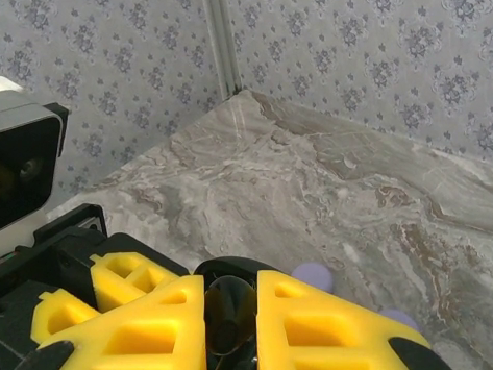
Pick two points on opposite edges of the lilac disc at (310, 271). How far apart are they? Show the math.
True span ≈ 4.3 cm
Edges: (298, 266), (332, 282)
Apparent span = sqrt((332 - 298)^2 + (282 - 266)^2) = 38 px
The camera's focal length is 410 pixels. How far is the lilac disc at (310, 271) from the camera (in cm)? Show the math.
Distance = focal length * true span / apparent span = 410 * 4.3 / 38 = 46.4 cm
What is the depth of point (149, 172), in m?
0.736
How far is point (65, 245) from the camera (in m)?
0.165
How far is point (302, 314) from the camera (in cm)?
7.1
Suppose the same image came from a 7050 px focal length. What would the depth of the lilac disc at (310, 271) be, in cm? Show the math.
Distance = focal length * true span / apparent span = 7050 * 4.3 / 38 = 797.8 cm
